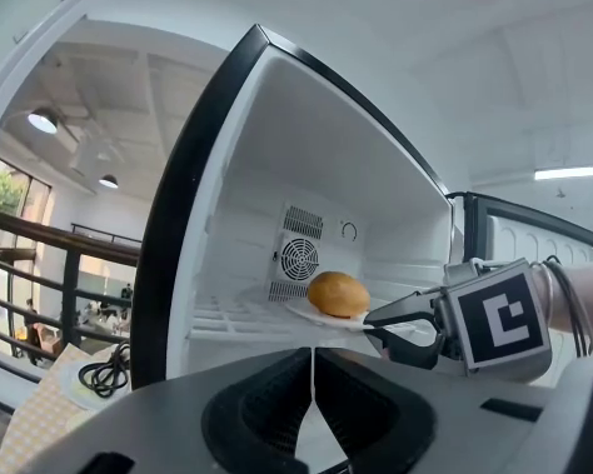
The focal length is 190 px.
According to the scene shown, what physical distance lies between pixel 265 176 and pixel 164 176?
0.257m

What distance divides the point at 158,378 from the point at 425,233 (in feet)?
1.391

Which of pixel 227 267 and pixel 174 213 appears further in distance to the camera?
pixel 227 267

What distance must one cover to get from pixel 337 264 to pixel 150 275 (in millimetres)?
373

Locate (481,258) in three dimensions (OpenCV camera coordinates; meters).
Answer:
(0.310, 0.029, 0.235)

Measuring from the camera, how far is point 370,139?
207 millimetres

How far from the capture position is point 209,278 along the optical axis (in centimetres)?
29.4

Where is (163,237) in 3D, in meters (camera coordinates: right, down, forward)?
(-0.072, -0.001, 0.092)

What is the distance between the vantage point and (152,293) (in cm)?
8.7

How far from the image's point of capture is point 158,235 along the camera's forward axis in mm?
91

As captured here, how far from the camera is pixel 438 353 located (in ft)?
0.447

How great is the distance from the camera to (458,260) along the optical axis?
0.278 meters

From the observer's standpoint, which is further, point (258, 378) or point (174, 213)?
point (174, 213)

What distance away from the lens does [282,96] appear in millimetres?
174

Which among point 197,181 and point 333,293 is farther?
point 333,293

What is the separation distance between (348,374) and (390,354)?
0.142 meters

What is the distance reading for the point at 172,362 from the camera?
8.8 cm

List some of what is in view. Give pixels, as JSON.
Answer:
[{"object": "thin white plate", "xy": [300, 310]}]
